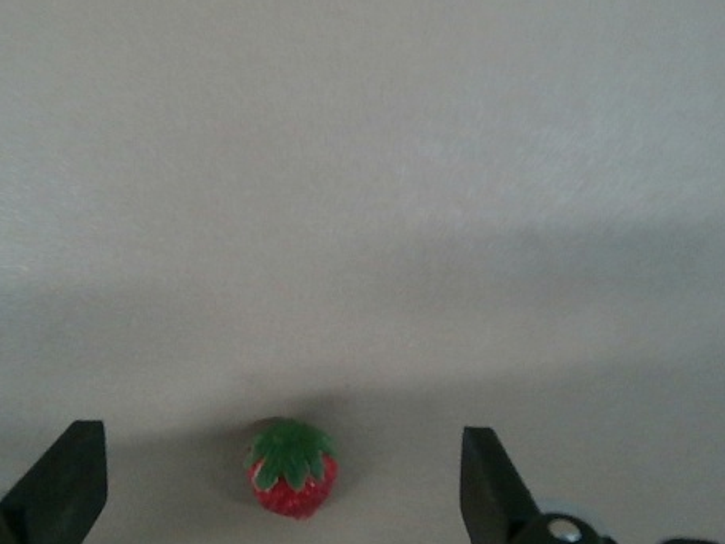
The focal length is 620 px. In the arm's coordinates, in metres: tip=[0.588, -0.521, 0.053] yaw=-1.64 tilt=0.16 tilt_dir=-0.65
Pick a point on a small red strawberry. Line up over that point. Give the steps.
Small red strawberry: at (291, 465)
Spot straight below the gripper: (280, 410)
Gap right in the picture: about 0.004 m
Gap up in the picture: about -0.013 m
Picture right, in the arm's axes = (cos(yaw), sin(yaw)) = (cos(-1.64), sin(-1.64)) = (-0.069, -0.998)
Picture up, in the arm's axes = (-sin(yaw), cos(yaw)) = (0.998, -0.069)
Move = gap right * picture right + gap up * picture up = 0.004 * (-0.069, -0.998) + (-0.013) * (0.998, -0.069) = (-0.013, -0.003) m
Goal = tip + move = (0.588, -0.521) + (-0.013, -0.003) = (0.575, -0.524) m
Distance to move = sqrt((-0.013)^2 + (-0.003)^2) = 0.013 m
Lined up already (within 0.02 m)? 0.013 < 0.02, so yes
